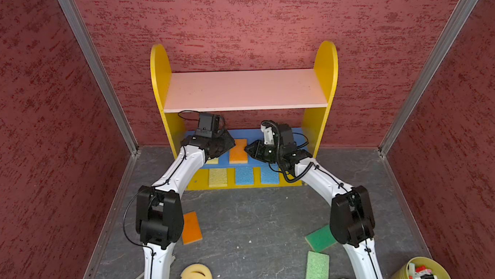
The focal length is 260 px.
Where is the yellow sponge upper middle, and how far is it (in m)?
(217, 177), 1.102 m
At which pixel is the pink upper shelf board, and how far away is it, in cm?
(259, 89), 83.2 cm
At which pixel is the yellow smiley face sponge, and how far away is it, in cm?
(197, 276), 82.7 cm
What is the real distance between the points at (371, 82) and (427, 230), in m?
0.600
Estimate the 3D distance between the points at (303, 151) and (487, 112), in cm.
52.1
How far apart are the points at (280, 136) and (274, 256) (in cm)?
41.2
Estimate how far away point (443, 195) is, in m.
0.908
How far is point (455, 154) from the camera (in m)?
0.851
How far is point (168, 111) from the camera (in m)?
0.779
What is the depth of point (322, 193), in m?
0.693
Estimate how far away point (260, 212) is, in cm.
100.9
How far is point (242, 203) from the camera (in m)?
1.044
